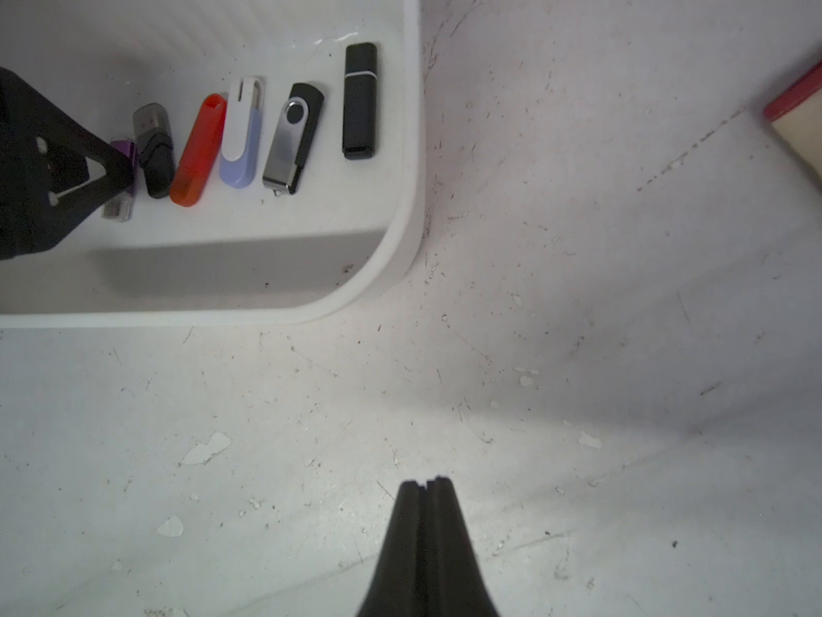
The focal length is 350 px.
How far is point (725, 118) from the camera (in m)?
0.15
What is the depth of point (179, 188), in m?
0.21
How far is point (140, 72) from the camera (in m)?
0.23
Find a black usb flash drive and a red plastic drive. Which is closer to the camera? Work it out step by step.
Black usb flash drive: pixel (361, 54), depth ~ 18.3 cm
Red plastic drive: pixel (204, 142), depth ~ 20.5 cm
Depths: 18.3 < 20.5
Closer: black usb flash drive
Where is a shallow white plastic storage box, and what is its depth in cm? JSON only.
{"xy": [248, 258], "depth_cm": 20.1}
